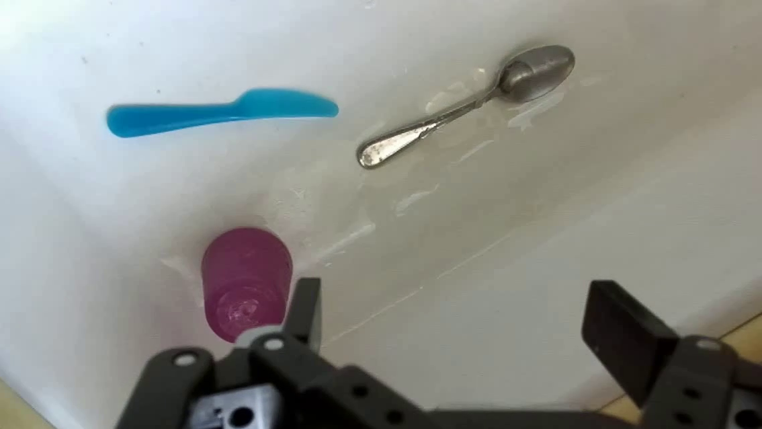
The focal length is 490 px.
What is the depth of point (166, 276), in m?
0.412
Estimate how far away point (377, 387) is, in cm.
9.3
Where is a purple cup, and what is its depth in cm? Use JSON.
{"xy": [245, 269], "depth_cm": 35.6}
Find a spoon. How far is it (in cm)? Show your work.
Pixel: (449, 116)
Endpoints: (365, 169), (571, 52)
Apparent size = sqrt((571 - 365)^2 + (169 - 52)^2) = 237 px
Actual size ≈ 19.2 cm
Distance from the camera = focal length * actual size / apparent size = 490 * 19.2 / 237 = 39.7 cm
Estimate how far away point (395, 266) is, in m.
0.461
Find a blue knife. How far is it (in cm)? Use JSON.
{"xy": [219, 115], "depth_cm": 38.4}
